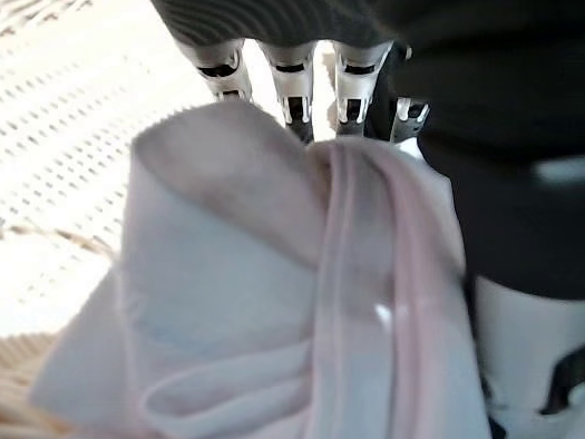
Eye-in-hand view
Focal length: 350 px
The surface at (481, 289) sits seventy millimetres from the camera.
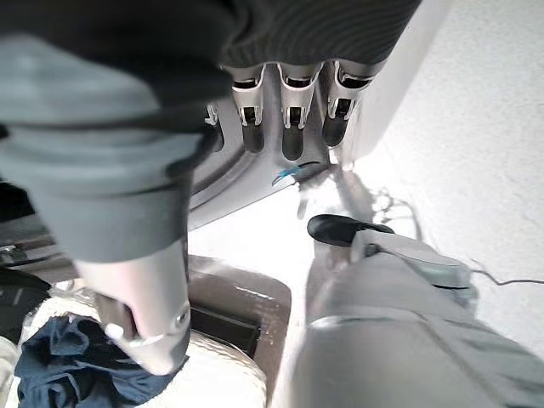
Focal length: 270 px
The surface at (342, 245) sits six hundred fifteen millimetres from the camera.
